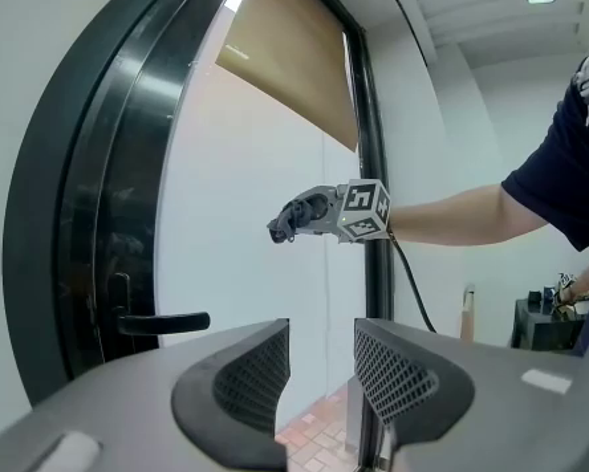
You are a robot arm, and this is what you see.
The spot at (x=149, y=283) and the spot at (x=328, y=53): how much farther off is the second one? Give it in mm. Answer in JSON. Answer: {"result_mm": 357}
Which object, the spot at (x=251, y=354) or the spot at (x=146, y=313), has more distance to the camera? Answer in JSON. Answer: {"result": "spot at (x=146, y=313)"}
What is the distance between the camera and the spot at (x=365, y=354)? Give it in mm. Answer in JSON. Answer: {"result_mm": 97}
For the log: distance between the spot at (x=251, y=354) and the spot at (x=315, y=330)? Give it in mm. Answer in JSON. Answer: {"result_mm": 484}
For this image, determine the depth of the spot at (x=394, y=232). Give it in mm. Answer in JSON. Answer: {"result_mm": 346}
the depth at the spot at (x=315, y=330)? Give it in mm. Answer in JSON. Answer: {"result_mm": 513}
